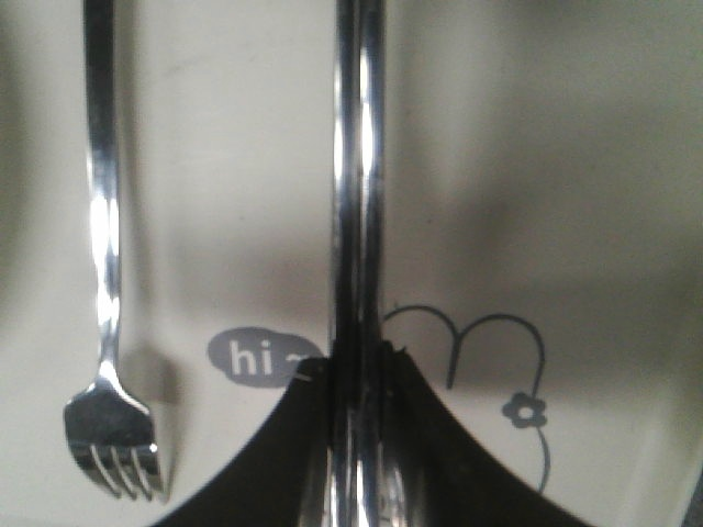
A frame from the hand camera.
[request] Guess how far the spot at 701,244 is from the lens. Report lengths in centimetres. Digits only.
[reply] 13.1
[request] From the camera, how far is the spot at 86,155 in centimetres? Digits only.
[reply] 13.3
[request] How far from the spot at 701,244 is the spot at 218,469 in centimetres? Digits only.
[reply] 14.2
[request] How far would I have to move to get from the spot at 551,417 to the spot at 81,504 in a straight line in centimetres? Digits only.
[reply] 14.1
[request] In three-dimensional space, how far apart are the spot at 623,135 and the spot at 248,256 in centimetres? Digits only.
[reply] 9.4
[request] Compute the depth of the spot at 218,469 in camera coordinates. Report lengths in centimetres. Digits only.
[reply] 15.9
